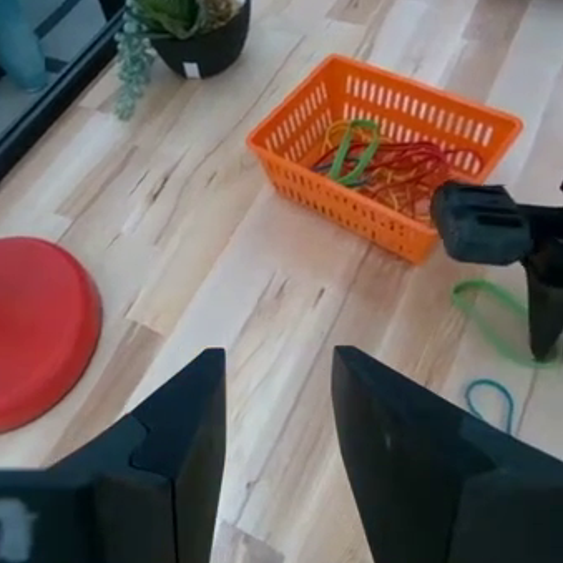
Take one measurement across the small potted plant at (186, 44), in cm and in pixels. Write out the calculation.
Real size ≈ 11.4 cm
Edges: (118, 46), (243, 43)
Apparent size = √((243 − 118)² + (46 − 43)²) = 125 px
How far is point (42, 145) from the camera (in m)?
0.501
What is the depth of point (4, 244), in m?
0.407
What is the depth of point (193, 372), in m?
0.092
